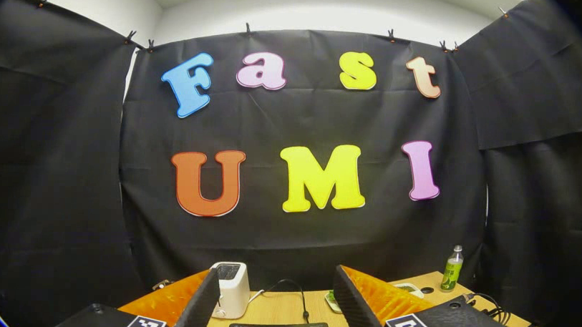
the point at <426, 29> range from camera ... 1255 millimeters.
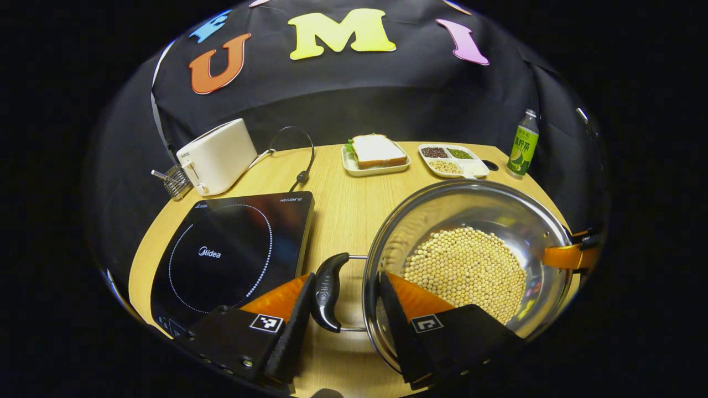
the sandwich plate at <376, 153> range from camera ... 354 millimeters.
